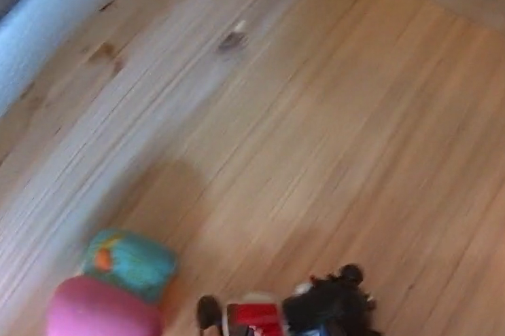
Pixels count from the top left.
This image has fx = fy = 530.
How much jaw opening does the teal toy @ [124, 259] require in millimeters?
24 millimeters

